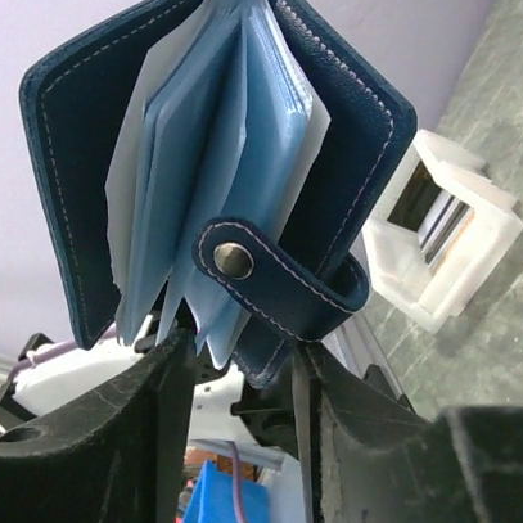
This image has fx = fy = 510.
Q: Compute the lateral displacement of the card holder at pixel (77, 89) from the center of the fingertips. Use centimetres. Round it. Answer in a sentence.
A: That's 3 cm to the left.
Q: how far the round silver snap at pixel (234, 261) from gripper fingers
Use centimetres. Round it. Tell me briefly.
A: Approximately 4 cm.
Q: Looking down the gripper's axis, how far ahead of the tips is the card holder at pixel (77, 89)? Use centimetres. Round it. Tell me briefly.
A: Looks like 1 cm.
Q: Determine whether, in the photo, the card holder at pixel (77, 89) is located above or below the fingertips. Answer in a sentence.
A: In the photo, the card holder at pixel (77, 89) is above the fingertips.
